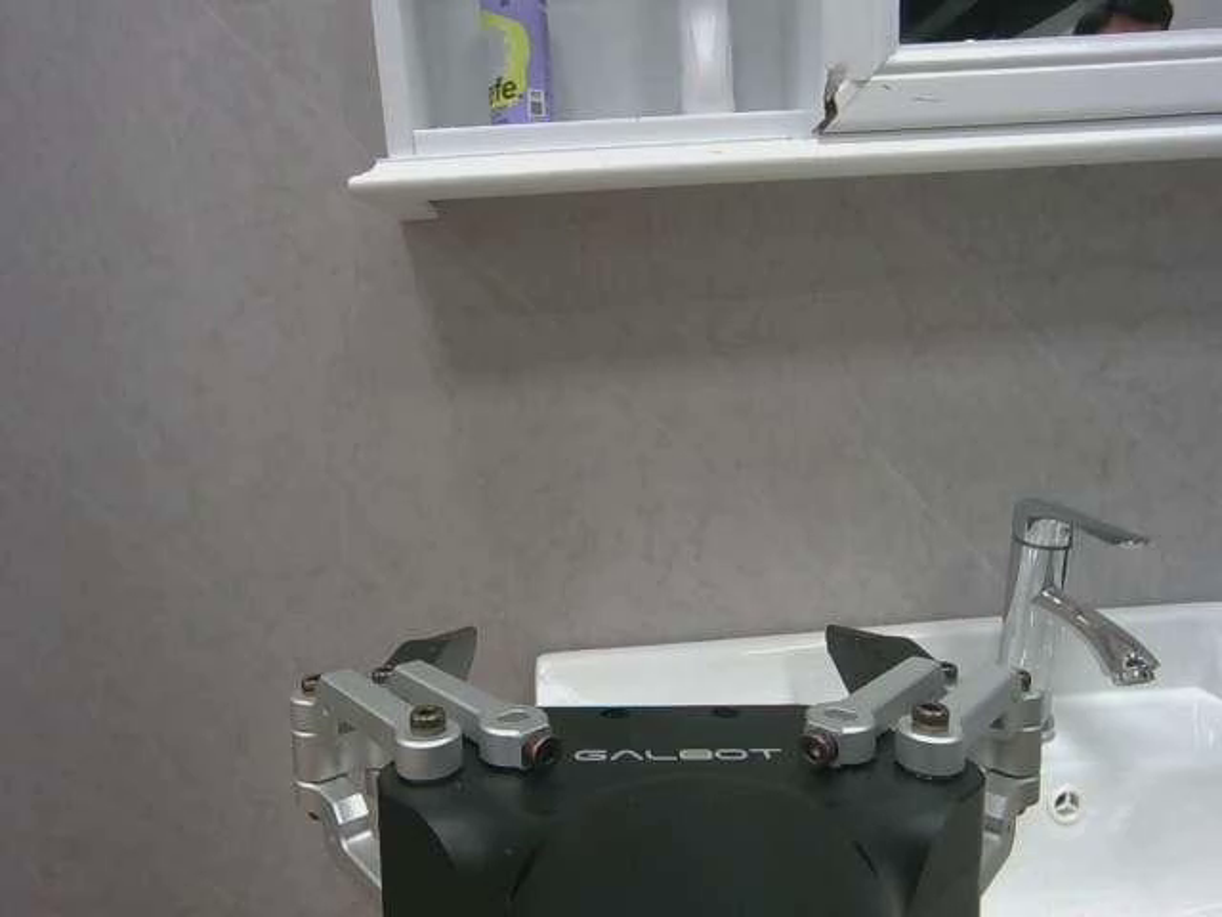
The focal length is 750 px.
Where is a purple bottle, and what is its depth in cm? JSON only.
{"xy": [524, 46], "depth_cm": 49.3}
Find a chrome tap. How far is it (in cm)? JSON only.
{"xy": [1037, 602], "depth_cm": 56.3}
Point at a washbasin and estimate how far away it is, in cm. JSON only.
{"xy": [1117, 841], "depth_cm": 55.8}
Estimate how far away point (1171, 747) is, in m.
0.583
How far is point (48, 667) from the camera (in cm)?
64.2
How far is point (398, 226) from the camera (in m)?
0.579
